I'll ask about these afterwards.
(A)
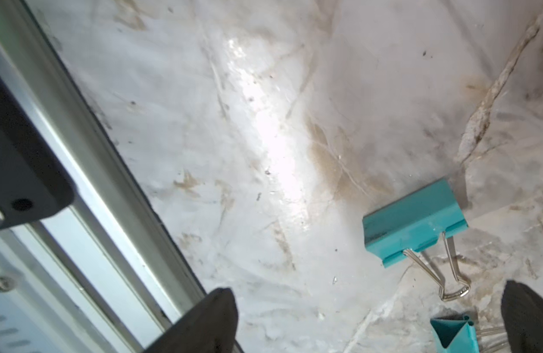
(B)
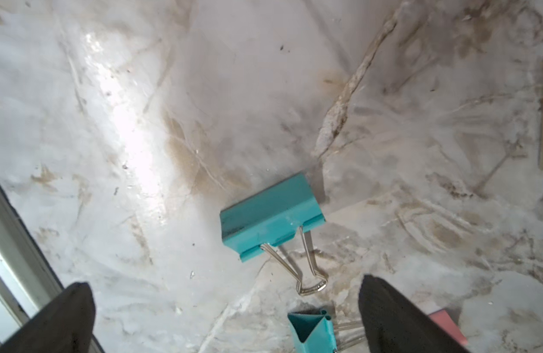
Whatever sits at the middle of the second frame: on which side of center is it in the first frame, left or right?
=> right
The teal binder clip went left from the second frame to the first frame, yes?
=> no
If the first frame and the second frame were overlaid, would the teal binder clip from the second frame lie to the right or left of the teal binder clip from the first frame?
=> left
